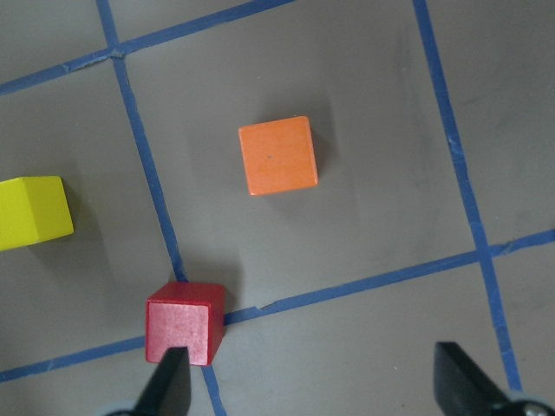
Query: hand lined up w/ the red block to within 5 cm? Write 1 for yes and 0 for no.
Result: 0
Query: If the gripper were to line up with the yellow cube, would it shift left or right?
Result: left
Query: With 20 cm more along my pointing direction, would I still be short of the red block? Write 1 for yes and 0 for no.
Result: 0
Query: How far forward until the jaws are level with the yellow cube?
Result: 14.1 cm
